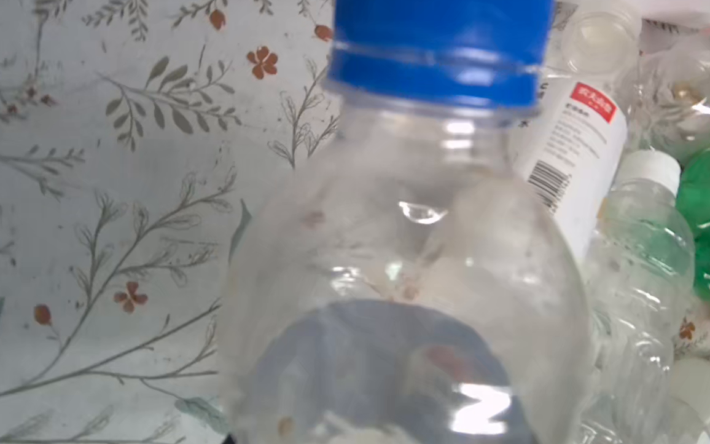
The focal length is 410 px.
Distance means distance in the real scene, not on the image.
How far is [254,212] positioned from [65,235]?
8.0cm

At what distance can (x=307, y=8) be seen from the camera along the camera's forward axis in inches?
9.09

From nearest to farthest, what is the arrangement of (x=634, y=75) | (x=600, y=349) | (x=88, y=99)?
(x=600, y=349) → (x=88, y=99) → (x=634, y=75)

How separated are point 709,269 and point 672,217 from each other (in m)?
0.049

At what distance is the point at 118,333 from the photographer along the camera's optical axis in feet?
0.620

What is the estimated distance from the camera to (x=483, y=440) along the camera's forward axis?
0.209ft

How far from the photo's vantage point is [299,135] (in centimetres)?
21.9

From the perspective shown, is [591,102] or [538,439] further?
[591,102]

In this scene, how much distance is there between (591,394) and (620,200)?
0.094m

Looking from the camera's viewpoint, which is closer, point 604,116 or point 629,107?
point 604,116

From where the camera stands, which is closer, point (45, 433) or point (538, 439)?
point (538, 439)

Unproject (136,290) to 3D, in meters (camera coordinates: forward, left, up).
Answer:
(0.192, 0.097, -0.028)

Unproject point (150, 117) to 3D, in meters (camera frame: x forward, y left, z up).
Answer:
(0.203, 0.099, 0.048)

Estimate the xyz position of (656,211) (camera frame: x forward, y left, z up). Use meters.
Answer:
(0.199, -0.151, 0.005)

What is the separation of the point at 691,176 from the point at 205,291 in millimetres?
272

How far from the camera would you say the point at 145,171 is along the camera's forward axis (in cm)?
20.0

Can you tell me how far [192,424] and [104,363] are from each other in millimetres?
45

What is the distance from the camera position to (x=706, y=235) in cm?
21.3

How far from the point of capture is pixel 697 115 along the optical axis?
220 millimetres

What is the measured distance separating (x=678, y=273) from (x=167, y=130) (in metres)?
0.251

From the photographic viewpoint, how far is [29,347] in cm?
18.1

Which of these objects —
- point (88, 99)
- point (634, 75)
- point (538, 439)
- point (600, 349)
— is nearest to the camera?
point (538, 439)

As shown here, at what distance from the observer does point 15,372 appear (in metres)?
0.179
